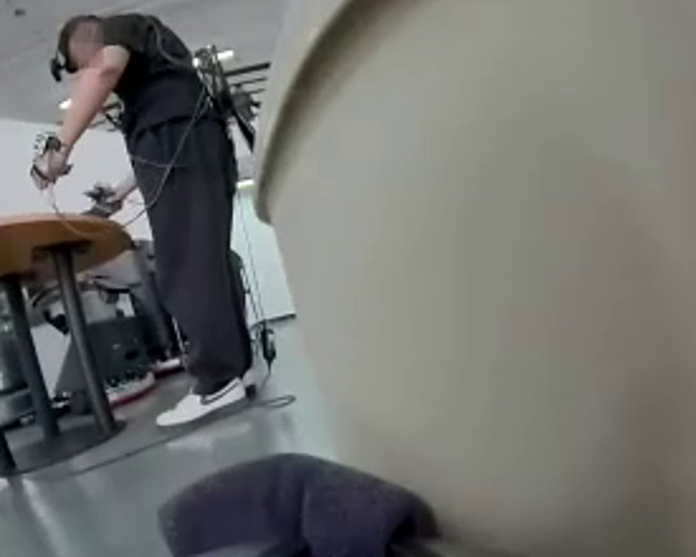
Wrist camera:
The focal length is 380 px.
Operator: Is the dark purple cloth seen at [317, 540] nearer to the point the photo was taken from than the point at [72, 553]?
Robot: yes
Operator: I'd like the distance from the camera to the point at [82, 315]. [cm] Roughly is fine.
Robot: 124 centimeters
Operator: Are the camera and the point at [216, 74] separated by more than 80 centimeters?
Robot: yes
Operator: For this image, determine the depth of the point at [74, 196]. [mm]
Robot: 3234 millimeters
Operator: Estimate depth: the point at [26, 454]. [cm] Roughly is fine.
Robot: 108 centimeters
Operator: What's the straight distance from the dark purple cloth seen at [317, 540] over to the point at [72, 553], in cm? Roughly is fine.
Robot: 70 centimeters
